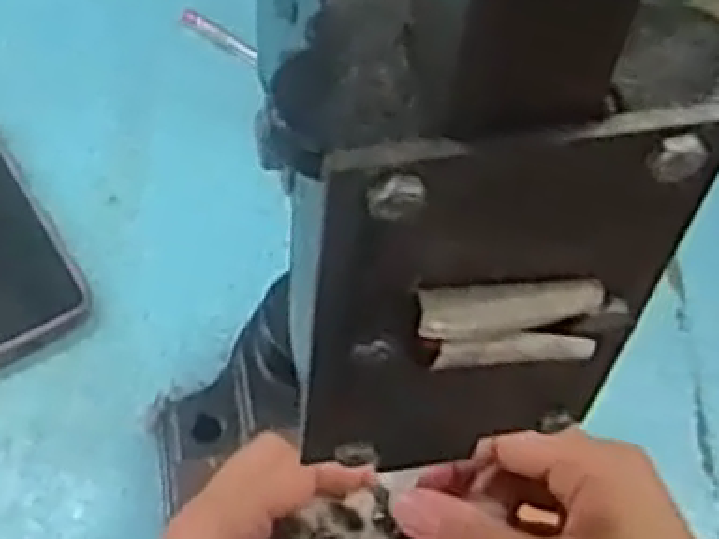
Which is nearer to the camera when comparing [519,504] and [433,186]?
[433,186]

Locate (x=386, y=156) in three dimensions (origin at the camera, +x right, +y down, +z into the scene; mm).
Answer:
(5, -20, 203)

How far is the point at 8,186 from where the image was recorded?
61.7 centimetres

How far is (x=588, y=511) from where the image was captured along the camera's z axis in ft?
1.280

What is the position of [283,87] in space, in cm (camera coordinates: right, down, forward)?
(-1.4, -3.5, 21.3)

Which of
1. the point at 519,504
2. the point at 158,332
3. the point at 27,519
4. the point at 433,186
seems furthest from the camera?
the point at 158,332

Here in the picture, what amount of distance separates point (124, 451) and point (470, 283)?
0.339 m

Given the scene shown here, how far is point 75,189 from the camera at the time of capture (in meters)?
0.627

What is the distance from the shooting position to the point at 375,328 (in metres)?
0.252

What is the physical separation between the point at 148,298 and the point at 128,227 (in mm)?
51

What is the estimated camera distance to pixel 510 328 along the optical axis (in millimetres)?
242

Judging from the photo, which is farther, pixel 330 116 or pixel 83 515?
pixel 83 515

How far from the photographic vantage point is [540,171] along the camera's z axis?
21.5 centimetres

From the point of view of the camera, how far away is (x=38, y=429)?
1.794 ft

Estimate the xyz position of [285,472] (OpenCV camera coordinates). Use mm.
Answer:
(-28, 75, 421)

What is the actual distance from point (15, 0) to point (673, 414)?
469mm

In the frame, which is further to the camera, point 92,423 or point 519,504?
point 92,423

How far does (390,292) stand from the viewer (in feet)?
0.787

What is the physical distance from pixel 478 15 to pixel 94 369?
421mm

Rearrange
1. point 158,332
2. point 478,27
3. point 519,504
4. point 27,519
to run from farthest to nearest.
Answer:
point 158,332, point 27,519, point 519,504, point 478,27

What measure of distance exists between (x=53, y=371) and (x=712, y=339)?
1.108 feet

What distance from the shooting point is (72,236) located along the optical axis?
0.607m
